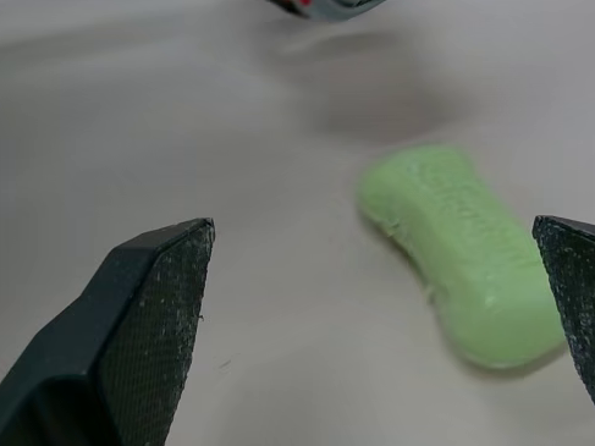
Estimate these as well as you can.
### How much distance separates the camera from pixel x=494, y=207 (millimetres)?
160 millimetres

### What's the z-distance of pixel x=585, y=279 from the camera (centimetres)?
8 centimetres

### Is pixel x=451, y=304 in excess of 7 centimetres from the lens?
yes

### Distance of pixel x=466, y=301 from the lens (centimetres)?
14 centimetres

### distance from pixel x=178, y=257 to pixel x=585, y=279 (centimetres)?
7 centimetres

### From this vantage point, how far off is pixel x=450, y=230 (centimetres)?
15 centimetres

